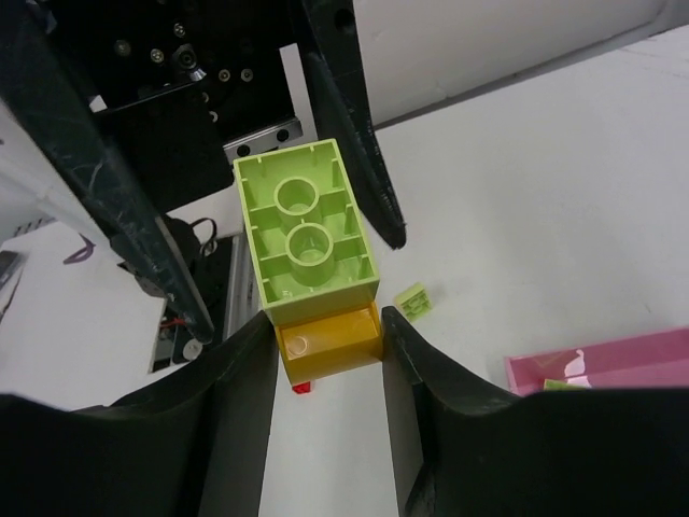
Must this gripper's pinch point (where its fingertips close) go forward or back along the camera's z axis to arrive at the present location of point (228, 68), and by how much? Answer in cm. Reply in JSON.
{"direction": "forward", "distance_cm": 2.3}

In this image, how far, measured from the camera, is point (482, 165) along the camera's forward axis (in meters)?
0.570

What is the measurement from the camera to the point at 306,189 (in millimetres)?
128

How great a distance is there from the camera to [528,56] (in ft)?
2.336

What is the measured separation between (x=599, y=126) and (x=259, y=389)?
0.589 meters

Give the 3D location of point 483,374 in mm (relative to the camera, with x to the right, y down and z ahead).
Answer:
(135, 111, 417)

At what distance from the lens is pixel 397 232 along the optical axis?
0.157 metres

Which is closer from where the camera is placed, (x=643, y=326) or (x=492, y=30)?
(x=643, y=326)

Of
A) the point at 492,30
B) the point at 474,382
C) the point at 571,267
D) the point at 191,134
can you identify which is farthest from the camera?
the point at 492,30

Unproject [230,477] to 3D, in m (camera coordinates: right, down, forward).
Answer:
(-0.022, 0.041, 0.081)

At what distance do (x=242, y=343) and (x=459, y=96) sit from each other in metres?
0.752

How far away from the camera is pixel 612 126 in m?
0.531

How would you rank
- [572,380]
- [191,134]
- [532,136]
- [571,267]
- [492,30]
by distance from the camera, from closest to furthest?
[191,134]
[572,380]
[571,267]
[532,136]
[492,30]

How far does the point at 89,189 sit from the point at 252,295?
465 millimetres

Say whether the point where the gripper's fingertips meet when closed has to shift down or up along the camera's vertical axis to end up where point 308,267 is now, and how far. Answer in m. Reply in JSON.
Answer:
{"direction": "up", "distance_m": 0.018}

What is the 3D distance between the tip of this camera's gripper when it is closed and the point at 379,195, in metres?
0.046

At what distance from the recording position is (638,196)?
465 millimetres

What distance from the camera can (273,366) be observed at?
125mm

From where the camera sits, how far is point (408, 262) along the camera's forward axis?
1.716 ft

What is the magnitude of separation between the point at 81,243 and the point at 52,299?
124mm

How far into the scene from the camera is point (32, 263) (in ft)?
2.746

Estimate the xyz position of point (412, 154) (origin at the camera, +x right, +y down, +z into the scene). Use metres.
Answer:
(0.098, -0.158, 0.628)

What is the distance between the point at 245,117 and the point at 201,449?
0.160 metres

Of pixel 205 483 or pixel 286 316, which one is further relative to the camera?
pixel 286 316

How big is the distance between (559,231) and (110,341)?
63.0 cm

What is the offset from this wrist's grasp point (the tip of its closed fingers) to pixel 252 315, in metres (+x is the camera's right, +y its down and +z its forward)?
(-0.120, 0.052, 0.418)

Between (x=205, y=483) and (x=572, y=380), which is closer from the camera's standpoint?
(x=205, y=483)
